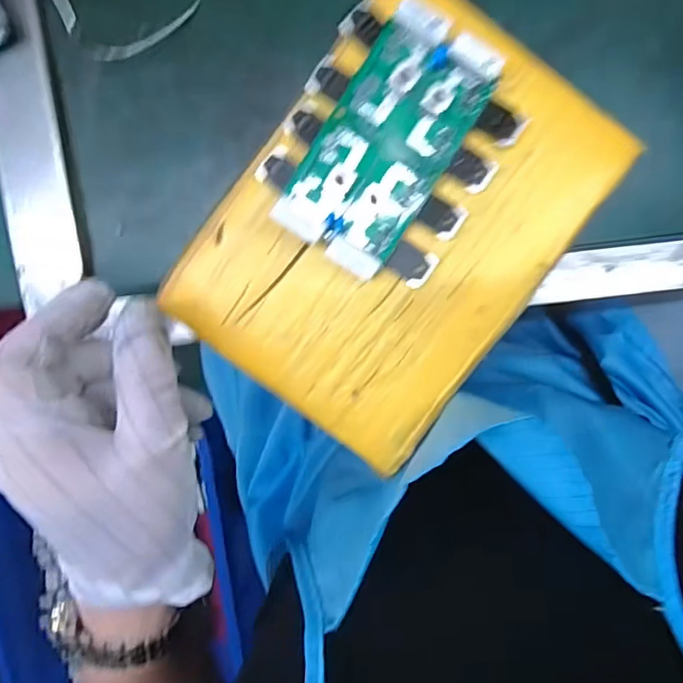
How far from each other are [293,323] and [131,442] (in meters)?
0.082

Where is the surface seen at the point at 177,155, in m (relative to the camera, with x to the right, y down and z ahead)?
(-0.078, -0.093, 0.265)

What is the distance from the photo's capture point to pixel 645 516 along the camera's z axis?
190 millimetres

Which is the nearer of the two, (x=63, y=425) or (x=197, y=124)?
(x=63, y=425)

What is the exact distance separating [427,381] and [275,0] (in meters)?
0.196

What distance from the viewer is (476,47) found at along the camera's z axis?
20.2 centimetres

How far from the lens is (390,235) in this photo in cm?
22.5

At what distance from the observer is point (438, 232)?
8.92 inches

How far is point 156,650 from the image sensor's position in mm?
251

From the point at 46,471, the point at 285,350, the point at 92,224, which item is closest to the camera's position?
the point at 46,471

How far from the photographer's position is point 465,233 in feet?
0.743

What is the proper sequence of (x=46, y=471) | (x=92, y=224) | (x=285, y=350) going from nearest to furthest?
(x=46, y=471)
(x=285, y=350)
(x=92, y=224)

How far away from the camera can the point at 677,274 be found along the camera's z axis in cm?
23.1

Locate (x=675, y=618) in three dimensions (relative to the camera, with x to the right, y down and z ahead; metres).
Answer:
(0.113, 0.093, 0.157)

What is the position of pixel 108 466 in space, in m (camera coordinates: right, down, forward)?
(-0.088, 0.048, 0.220)

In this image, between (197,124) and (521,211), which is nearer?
(521,211)

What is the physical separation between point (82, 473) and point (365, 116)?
0.602 feet

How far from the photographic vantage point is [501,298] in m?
0.229

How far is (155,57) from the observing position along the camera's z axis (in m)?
0.257

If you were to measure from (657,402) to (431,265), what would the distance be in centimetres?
28.5

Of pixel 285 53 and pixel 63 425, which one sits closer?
pixel 63 425

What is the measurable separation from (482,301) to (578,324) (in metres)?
0.249

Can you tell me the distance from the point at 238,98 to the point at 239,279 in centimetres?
9.1
